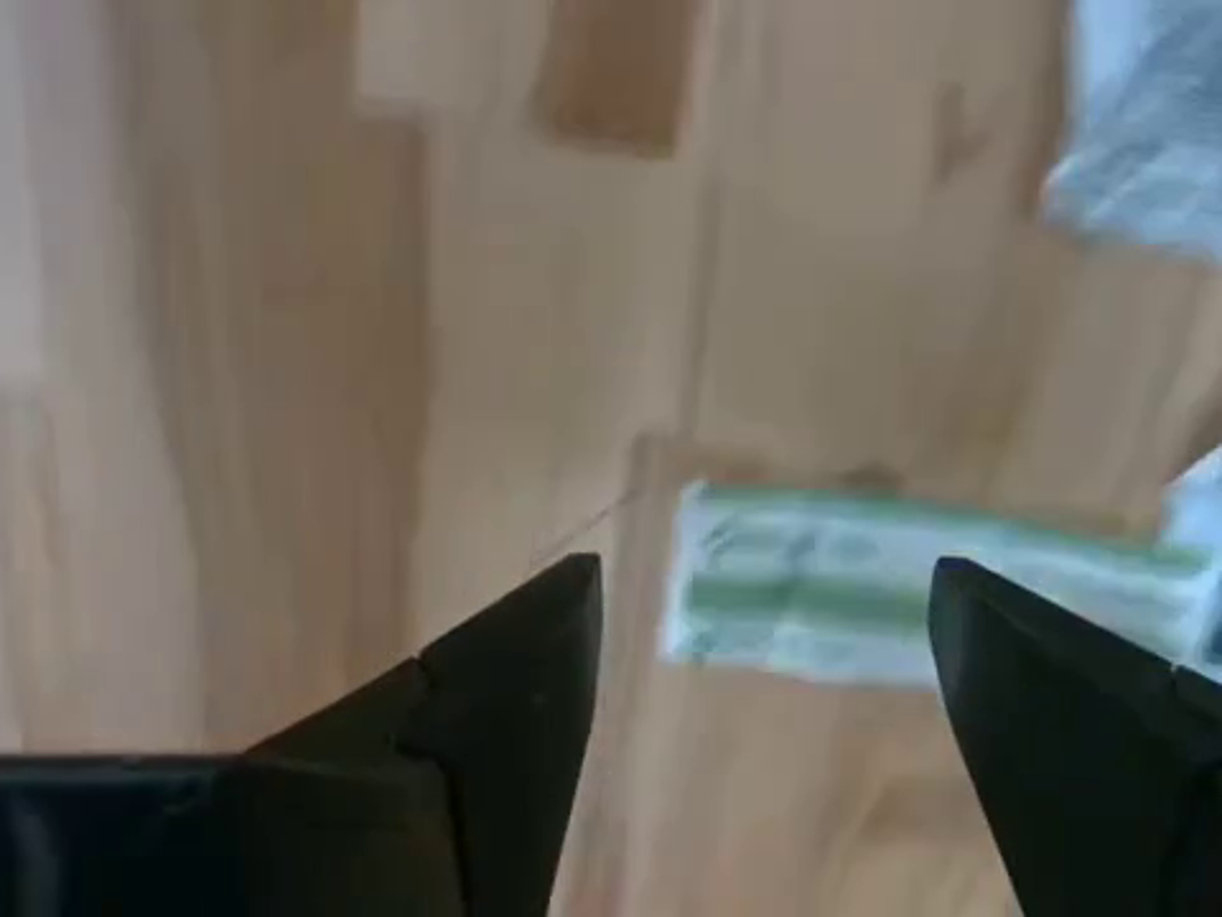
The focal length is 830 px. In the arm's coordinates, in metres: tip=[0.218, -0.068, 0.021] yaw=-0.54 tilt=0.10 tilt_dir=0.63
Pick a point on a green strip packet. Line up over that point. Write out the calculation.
Green strip packet: pixel (899, 592)
Where the gripper would land: (756, 546)
Offset right in the image ≈ 0.023 m
Offset up in the image ≈ -0.008 m
Image right, in the arm's axes = (cos(yaw), sin(yaw)) = (cos(-0.54), sin(-0.54)) = (0.858, -0.514)
Image up, in the arm's axes = (-sin(yaw), cos(yaw)) = (0.514, 0.858)
Move = offset right × image right + offset up × image up = 0.023 × (0.858, -0.514) + (-0.008) × (0.514, 0.858) = (0.016, -0.019) m
Target = tip + move = (0.218, -0.068) + (0.016, -0.019) = (0.234, -0.087) m
Distance to move = √(0.016² + (-0.019)²) = 0.025 m
Lined up already (within 0.02 m)? 0.025 ≥ 0.02, so no
